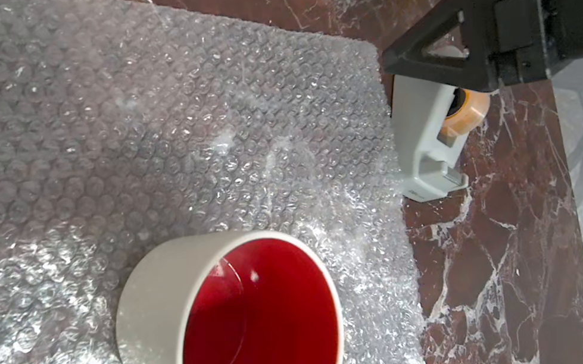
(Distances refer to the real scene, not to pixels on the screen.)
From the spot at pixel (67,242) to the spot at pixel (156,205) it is 5 cm.
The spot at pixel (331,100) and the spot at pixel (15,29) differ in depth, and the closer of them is the spot at pixel (15,29).
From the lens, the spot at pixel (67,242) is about 19 cm away.
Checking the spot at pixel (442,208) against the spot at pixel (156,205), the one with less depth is the spot at pixel (156,205).
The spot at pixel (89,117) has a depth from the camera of 20 cm.
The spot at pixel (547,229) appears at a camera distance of 56 cm.
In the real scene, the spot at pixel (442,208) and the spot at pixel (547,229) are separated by 22 cm, point to point.
